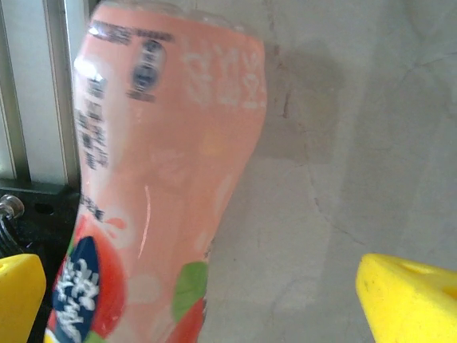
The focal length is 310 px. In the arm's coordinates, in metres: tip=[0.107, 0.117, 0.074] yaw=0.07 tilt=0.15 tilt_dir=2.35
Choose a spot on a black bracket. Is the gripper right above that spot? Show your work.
Black bracket: pixel (41, 231)
Where the gripper would land: (211, 182)
Offset right in the image ~ -0.095 m
Offset up in the image ~ -0.033 m
Image right, in the arm's axes = (cos(yaw), sin(yaw)) = (cos(0.07), sin(0.07)) = (0.998, 0.070)
Image up, in the arm's axes = (-sin(yaw), cos(yaw)) = (-0.070, 0.998)
Move = offset right * image right + offset up * image up = -0.095 * (0.998, 0.070) + (-0.033) * (-0.070, 0.998) = (-0.092, -0.040) m
Target = tip + move = (0.107, 0.117) + (-0.092, -0.040) = (0.015, 0.077) m
Length of the move = sqrt((-0.092)**2 + (-0.040)**2) = 0.100 m
Lined up (within 0.02 m)? 0.100 >= 0.02, so no
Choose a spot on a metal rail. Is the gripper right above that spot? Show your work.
Metal rail: pixel (26, 80)
Where the gripper would land: (211, 182)
Offset right in the image ~ -0.088 m
Offset up in the image ~ 0.047 m
Image right, in the arm's axes = (cos(yaw), sin(yaw)) = (cos(0.07), sin(0.07)) = (0.998, 0.070)
Image up, in the arm's axes = (-sin(yaw), cos(yaw)) = (-0.070, 0.998)
Move = offset right * image right + offset up * image up = -0.088 * (0.998, 0.070) + 0.047 * (-0.070, 0.998) = (-0.091, 0.041) m
Target = tip + move = (0.107, 0.117) + (-0.091, 0.041) = (0.016, 0.158) m
Length of the move = sqrt((-0.091)**2 + 0.041**2) = 0.100 m
Lined up (within 0.02 m)? 0.100 >= 0.02, so no
